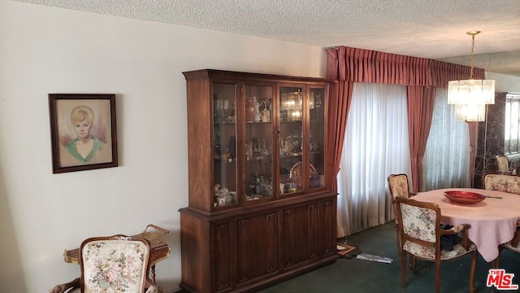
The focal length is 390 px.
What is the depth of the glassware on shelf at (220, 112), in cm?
317.4
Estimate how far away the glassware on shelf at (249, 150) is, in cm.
340.8
